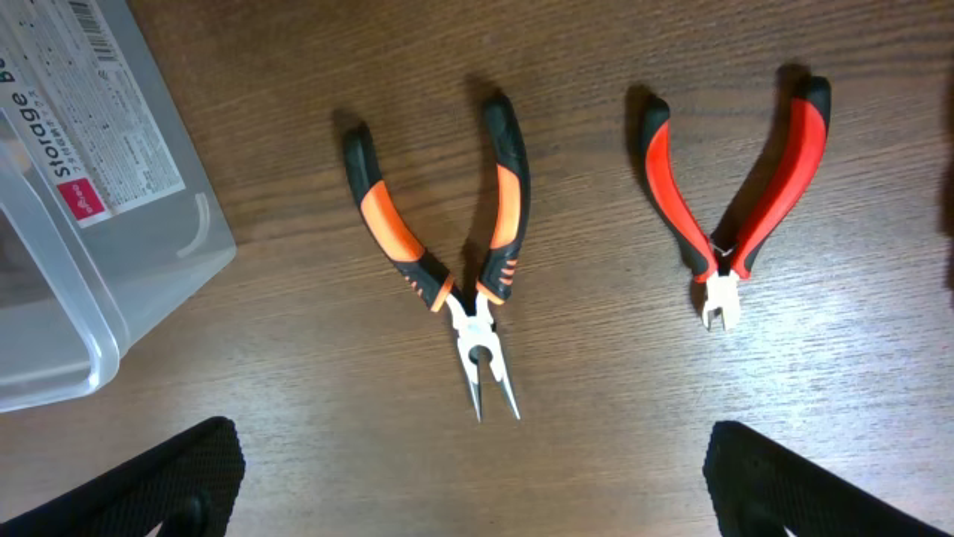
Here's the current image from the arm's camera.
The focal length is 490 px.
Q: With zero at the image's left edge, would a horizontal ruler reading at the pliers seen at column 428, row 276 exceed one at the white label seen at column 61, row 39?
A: yes
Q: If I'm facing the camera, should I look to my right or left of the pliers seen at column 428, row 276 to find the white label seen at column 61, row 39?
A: right
